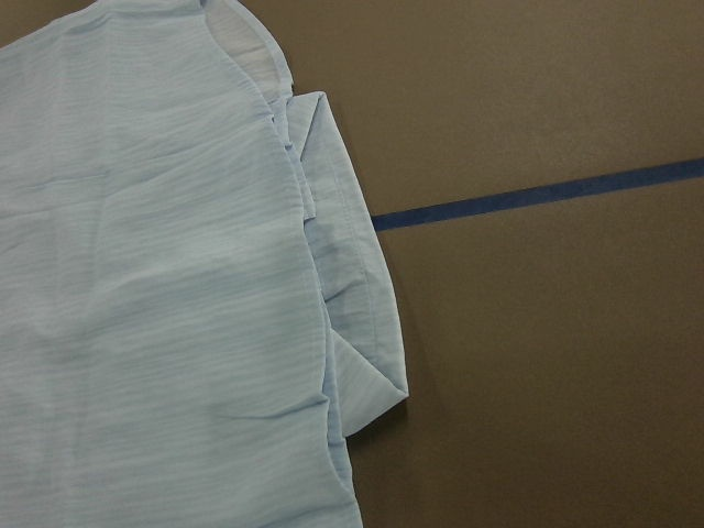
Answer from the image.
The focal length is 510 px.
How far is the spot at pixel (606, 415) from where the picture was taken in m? 0.216
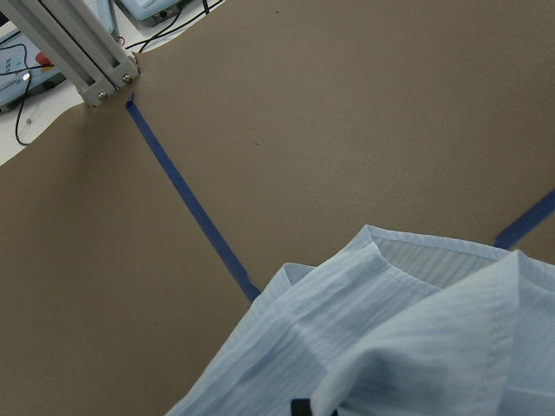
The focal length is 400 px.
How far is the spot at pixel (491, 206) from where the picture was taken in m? 0.249
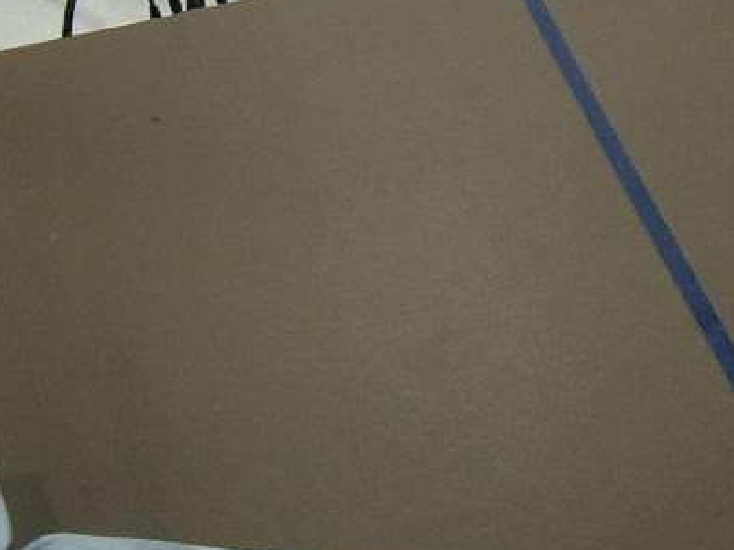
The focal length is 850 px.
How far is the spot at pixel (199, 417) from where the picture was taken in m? 0.345
